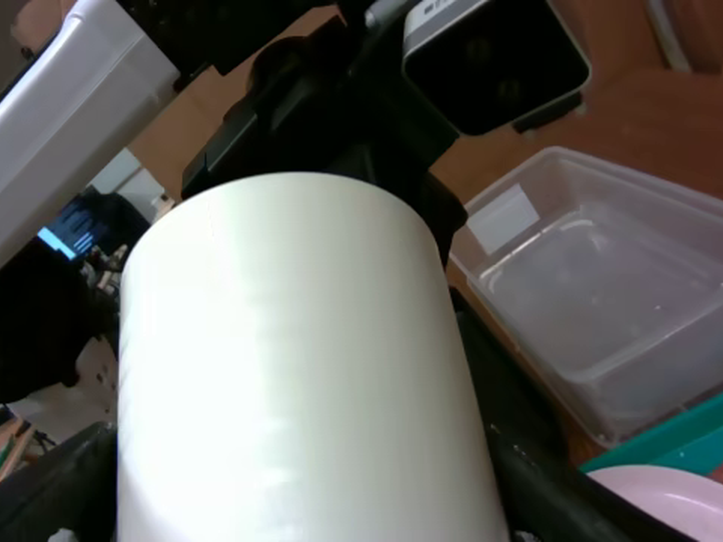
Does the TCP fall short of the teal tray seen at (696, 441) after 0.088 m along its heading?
yes

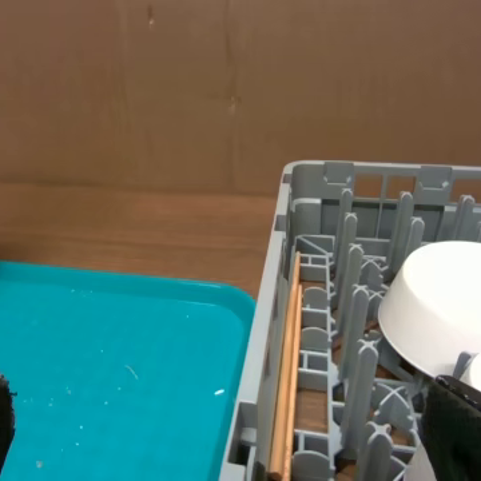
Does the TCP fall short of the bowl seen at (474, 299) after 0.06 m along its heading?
yes

